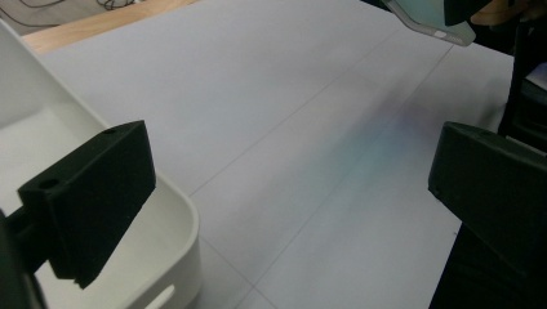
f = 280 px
Report the depth value at the spot at (x=12, y=159). Measure in centimeters. Roughly is fine. Number only. 25
how far apart the spot at (x=278, y=32) and the spot at (x=127, y=197)
Measure in centimeters. Roughly is fine. Number only. 43
Can you tell how much farther the camera is from the spot at (x=119, y=264) than from the spot at (x=127, y=197) (centimeters)? Roughly is fine. Number only. 13
